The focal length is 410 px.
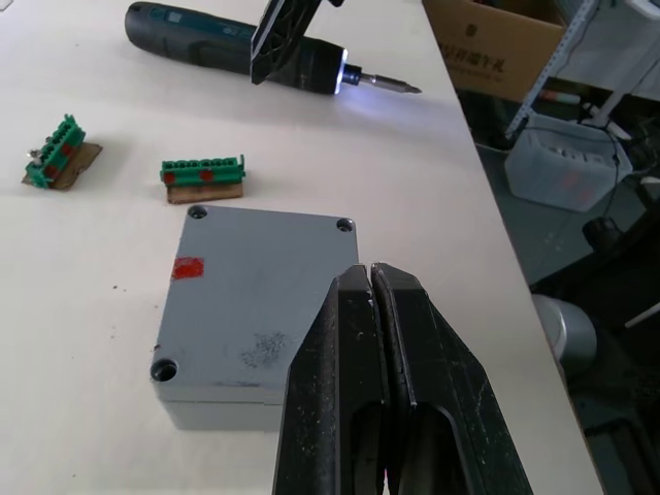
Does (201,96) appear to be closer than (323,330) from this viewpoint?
No

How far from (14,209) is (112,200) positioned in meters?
0.049

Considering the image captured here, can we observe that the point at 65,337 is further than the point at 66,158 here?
No

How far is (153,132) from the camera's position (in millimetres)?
275

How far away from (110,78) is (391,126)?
0.711ft

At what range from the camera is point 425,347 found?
6.5cm

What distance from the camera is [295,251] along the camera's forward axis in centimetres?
16.2

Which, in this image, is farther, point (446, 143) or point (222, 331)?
point (446, 143)

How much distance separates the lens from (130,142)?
266 millimetres

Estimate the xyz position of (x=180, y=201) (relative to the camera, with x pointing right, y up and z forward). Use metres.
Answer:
(-0.089, 0.026, 0.241)

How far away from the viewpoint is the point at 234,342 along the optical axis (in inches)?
5.36

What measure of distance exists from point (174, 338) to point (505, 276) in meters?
0.196

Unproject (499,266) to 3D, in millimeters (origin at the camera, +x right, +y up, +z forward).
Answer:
(105, -13, 253)

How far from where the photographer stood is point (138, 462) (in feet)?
0.520

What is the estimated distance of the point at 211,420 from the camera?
0.155 meters

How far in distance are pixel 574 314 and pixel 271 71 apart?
0.329 m

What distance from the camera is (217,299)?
0.145 meters

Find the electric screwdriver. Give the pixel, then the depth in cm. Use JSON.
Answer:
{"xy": [237, 59], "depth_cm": 30.6}
